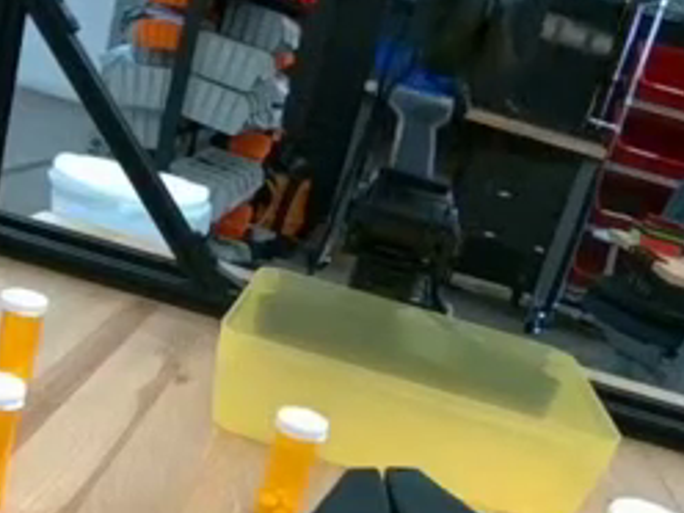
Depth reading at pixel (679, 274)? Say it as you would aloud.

Eight feet.

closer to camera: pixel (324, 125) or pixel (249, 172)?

Pixel (249, 172).

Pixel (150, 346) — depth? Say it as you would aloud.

Two feet.

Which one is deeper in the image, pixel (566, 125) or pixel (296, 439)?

Pixel (566, 125).

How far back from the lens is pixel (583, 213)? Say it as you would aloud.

Fourteen feet.

